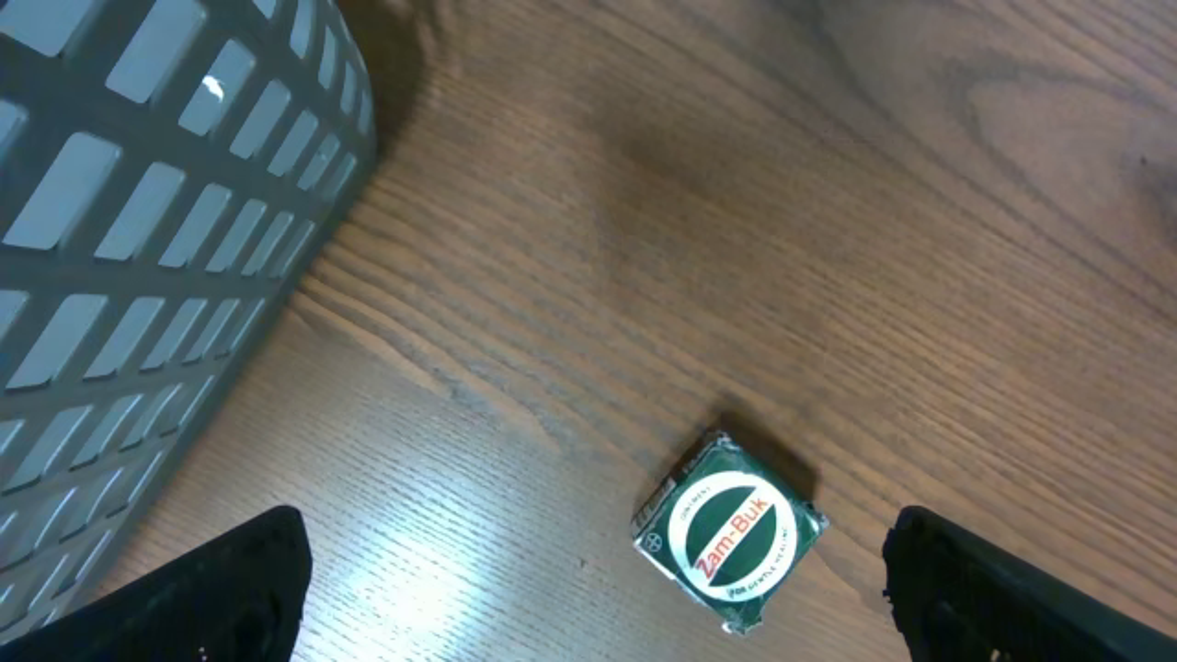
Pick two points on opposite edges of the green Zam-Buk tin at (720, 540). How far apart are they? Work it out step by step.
Real span ≈ 6.2 cm
Opposite edges: (682, 585), (776, 476)
Span in the image = √((776 − 682)² + (585 − 476)²) = 144 px
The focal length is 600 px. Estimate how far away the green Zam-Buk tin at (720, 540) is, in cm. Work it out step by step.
Distance from the camera = focal length × real span ÷ span in the image = 600 × 6.2 ÷ 144 = 25.8 cm
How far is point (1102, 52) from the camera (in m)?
0.297
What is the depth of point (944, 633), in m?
0.078
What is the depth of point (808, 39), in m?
0.295
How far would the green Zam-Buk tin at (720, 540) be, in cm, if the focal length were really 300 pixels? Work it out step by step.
Distance from the camera = focal length × real span ÷ span in the image = 300 × 6.2 ÷ 144 = 12.9 cm
